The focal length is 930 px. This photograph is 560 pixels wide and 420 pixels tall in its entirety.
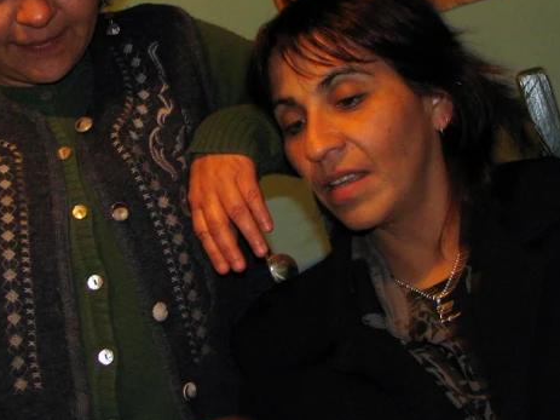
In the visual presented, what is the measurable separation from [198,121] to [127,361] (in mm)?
384

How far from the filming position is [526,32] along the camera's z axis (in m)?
2.18

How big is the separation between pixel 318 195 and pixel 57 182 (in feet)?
1.23

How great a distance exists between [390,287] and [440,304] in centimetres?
9

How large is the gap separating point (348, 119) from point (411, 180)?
13cm

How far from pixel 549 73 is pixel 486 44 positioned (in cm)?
16

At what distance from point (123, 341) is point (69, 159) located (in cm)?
28

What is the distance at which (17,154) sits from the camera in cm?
133

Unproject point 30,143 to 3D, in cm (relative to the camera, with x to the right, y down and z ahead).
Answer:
(-36, -10, 134)

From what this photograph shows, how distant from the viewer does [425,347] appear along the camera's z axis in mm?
1264

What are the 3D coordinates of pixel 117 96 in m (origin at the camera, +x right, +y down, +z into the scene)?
(-0.25, -0.17, 1.41)

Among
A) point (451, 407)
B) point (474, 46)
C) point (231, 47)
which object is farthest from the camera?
point (474, 46)

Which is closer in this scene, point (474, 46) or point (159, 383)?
point (159, 383)

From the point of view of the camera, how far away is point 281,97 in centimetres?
134

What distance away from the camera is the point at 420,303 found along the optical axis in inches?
52.0

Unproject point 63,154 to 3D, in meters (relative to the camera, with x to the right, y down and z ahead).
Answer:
(-0.32, -0.08, 1.34)

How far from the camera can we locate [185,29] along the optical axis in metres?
1.47

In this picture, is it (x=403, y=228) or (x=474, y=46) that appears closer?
(x=403, y=228)

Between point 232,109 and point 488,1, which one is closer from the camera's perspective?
point 232,109

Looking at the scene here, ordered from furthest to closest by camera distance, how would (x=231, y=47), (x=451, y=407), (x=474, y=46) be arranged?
(x=474, y=46), (x=231, y=47), (x=451, y=407)

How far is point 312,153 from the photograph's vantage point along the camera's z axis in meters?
1.26

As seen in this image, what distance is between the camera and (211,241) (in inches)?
47.5

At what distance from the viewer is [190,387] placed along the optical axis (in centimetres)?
130
